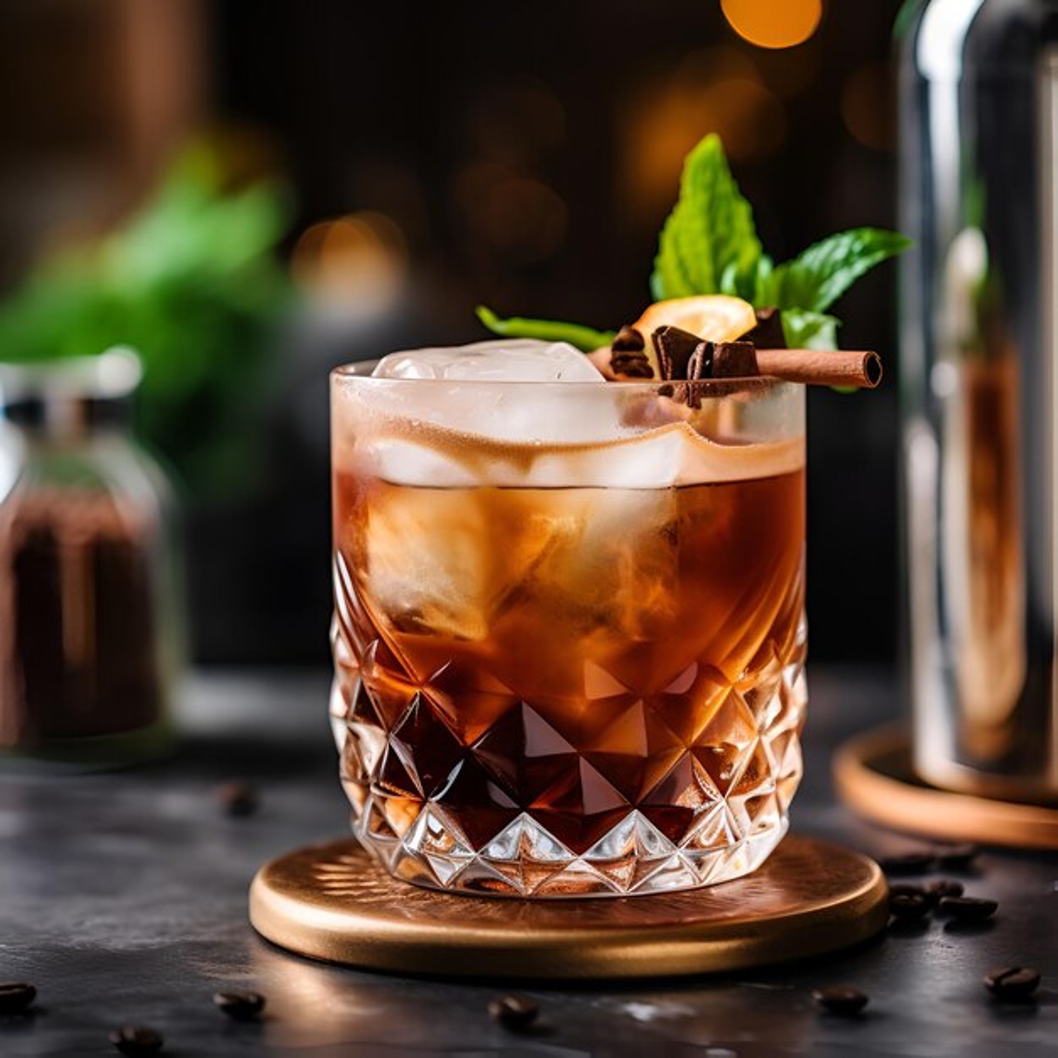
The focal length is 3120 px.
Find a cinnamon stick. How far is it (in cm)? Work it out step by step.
Location: (768, 362)
Opposite edges: (661, 352), (881, 372)
Apparent size = √((881 − 661)² + (372 − 352)²) = 221 px
True size ≈ 3.8 cm
Depth = focal length × true size / apparent size = 3120 × 3.8 / 221 = 53.6 cm
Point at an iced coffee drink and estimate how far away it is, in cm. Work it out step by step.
Location: (565, 621)
Opposite edges: (524, 342), (600, 894)
Apparent size = √((600 − 524)² + (894 − 342)²) = 557 px
True size ≈ 9.6 cm
Depth = focal length × true size / apparent size = 3120 × 9.6 / 557 = 53.8 cm
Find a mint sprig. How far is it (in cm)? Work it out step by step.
Location: (734, 262)
Opposite edges: (477, 310), (910, 242)
Apparent size = √((910 − 477)² + (310 − 242)²) = 438 px
True size ≈ 8.1 cm
Depth = focal length × true size / apparent size = 3120 × 8.1 / 438 = 57.7 cm
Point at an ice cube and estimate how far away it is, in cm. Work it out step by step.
Location: (492, 362)
Opposite edges: (376, 367), (592, 364)
Apparent size = √((592 − 376)² + (367 − 364)²) = 216 px
True size ≈ 3.8 cm
Depth = focal length × true size / apparent size = 3120 × 3.8 / 216 = 54.9 cm
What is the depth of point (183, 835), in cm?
62.1
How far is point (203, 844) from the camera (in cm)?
61.3
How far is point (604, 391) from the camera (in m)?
0.525
